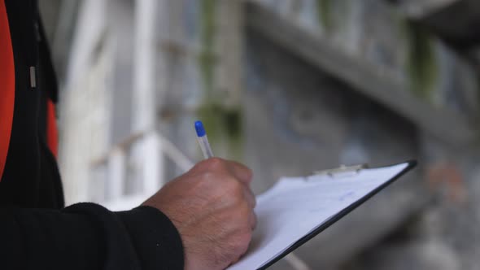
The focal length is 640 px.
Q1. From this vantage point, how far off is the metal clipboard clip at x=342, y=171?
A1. 28.1 inches

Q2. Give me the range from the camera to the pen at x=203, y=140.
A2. 26.2 inches

